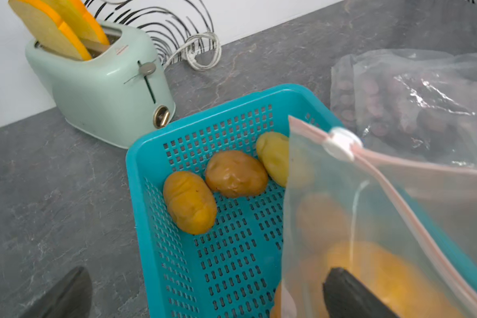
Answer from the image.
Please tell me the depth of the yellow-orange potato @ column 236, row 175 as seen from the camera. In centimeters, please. 36.1 cm
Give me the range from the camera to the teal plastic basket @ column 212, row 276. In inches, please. 13.5 in
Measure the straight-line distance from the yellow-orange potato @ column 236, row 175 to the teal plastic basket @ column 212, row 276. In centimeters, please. 12.3 cm
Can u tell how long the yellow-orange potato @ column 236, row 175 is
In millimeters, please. 84 mm
